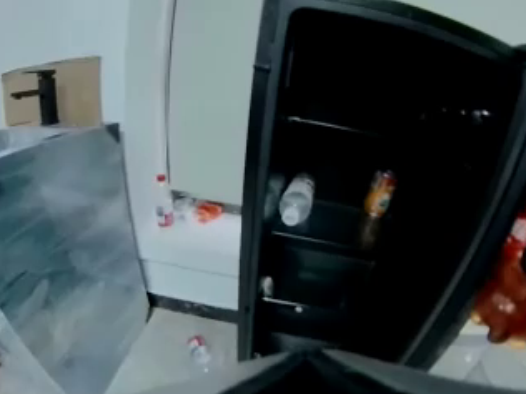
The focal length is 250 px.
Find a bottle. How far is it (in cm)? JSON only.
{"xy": [297, 201], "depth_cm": 50.5}
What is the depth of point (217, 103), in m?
0.857
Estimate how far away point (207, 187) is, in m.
1.024
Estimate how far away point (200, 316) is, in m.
1.093
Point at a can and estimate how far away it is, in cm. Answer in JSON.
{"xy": [382, 187], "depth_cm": 59.4}
